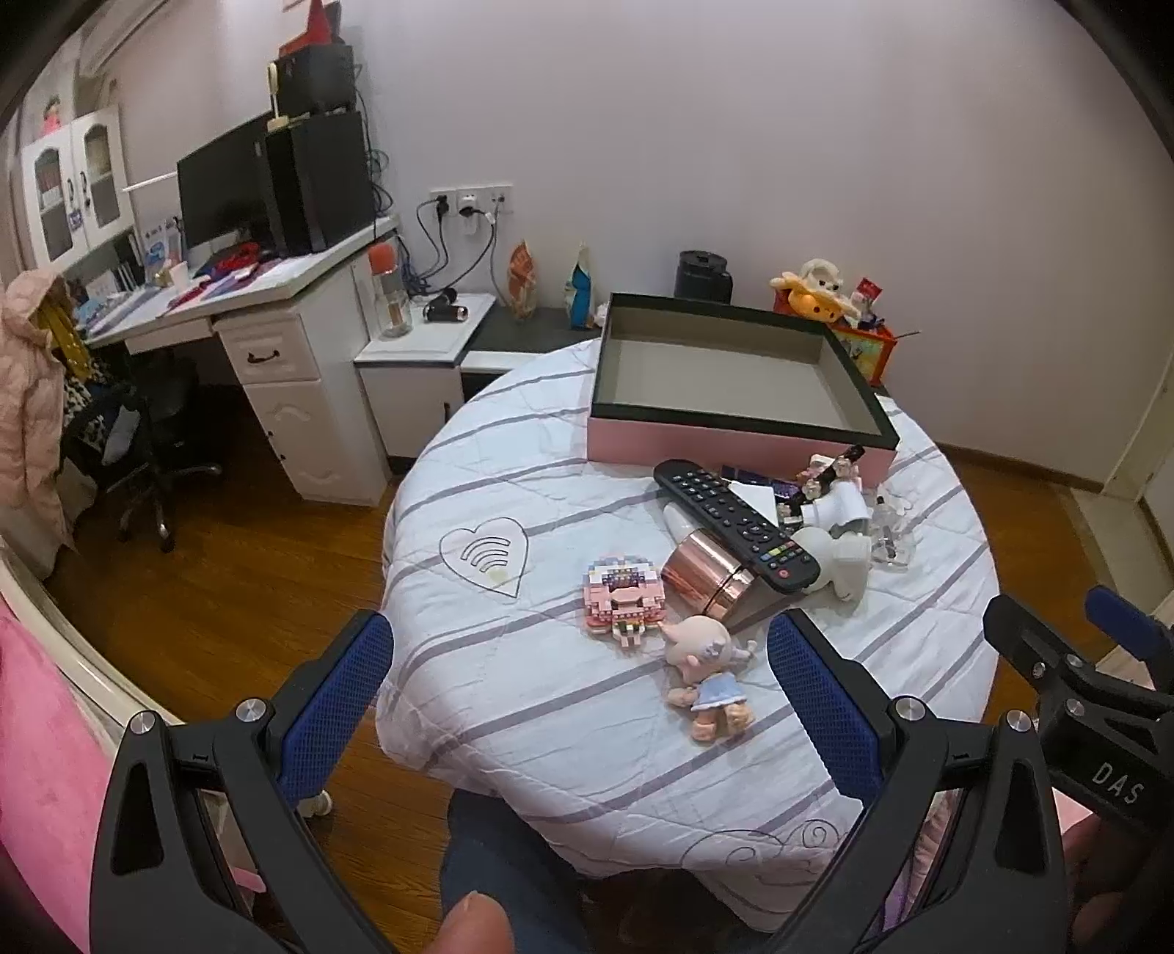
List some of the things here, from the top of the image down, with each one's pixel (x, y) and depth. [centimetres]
plush doll: [813, 293]; 91.5 cm
pink and black box: [712, 385]; 46.4 cm
black remote control: [770, 552]; 26.8 cm
white plastic toy: [844, 561]; 26.4 cm
rose gold metallic cup: [711, 581]; 26.6 cm
pink building block toy: [624, 596]; 27.0 cm
plush doll: [702, 649]; 23.5 cm

